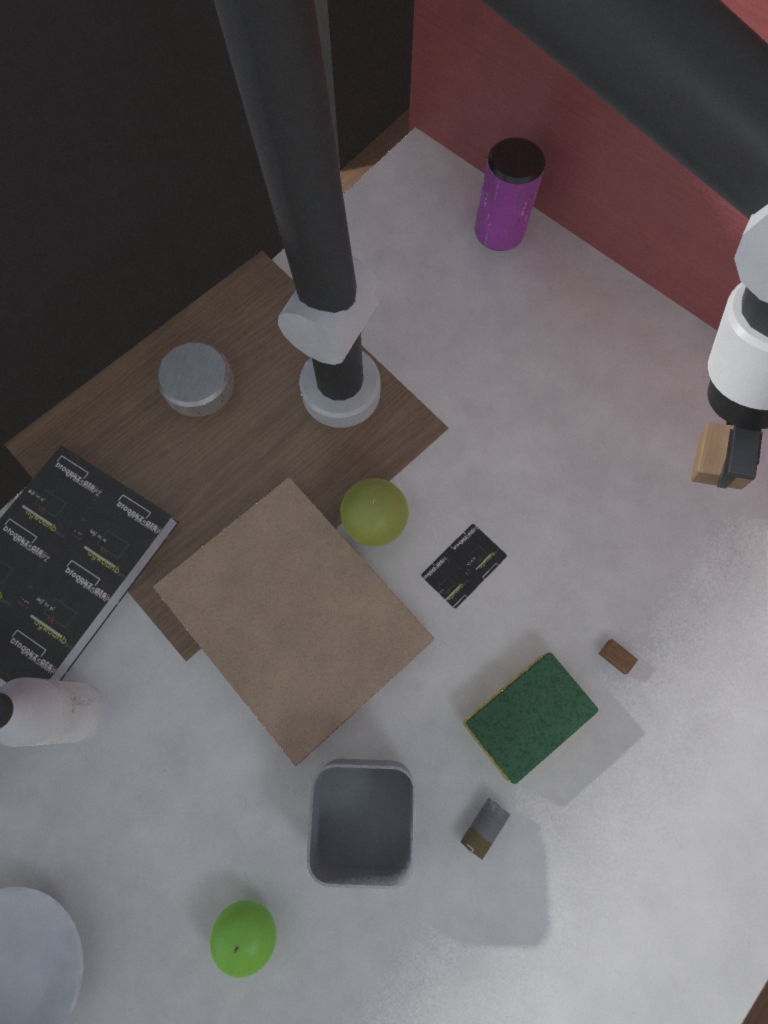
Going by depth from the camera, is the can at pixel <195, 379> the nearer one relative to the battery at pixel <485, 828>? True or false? false
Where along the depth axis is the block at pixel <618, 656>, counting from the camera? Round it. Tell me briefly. That's 0.70m.
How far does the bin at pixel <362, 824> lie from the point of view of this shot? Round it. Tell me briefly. I'd say 0.66m.
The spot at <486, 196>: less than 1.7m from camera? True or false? true
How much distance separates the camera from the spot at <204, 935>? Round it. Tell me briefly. It's about 0.64m away.
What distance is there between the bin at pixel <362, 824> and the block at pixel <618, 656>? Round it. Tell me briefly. Around 0.31m, point to point.
